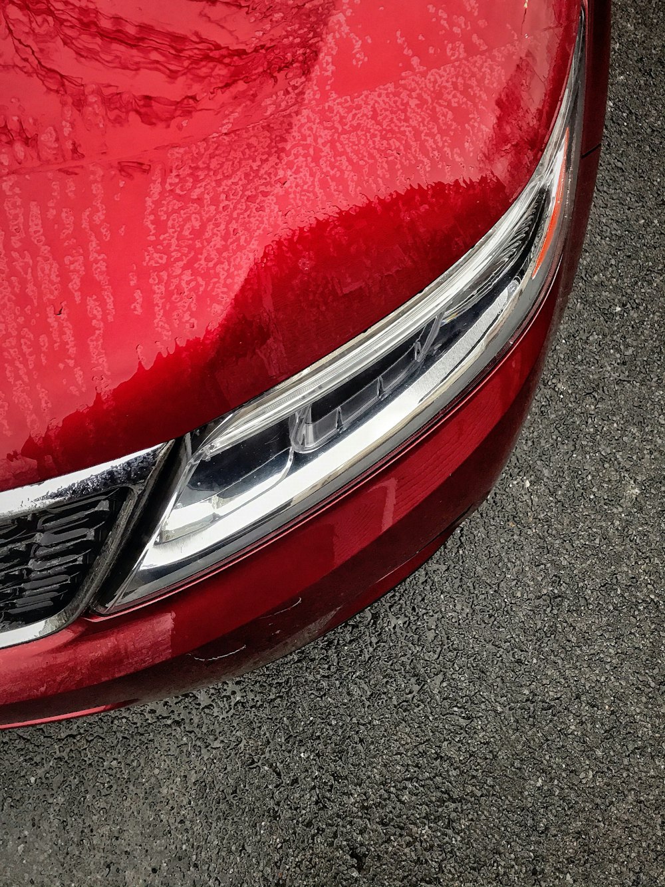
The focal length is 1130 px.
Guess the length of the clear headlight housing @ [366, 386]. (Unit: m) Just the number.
0.740
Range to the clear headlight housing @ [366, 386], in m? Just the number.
1.191
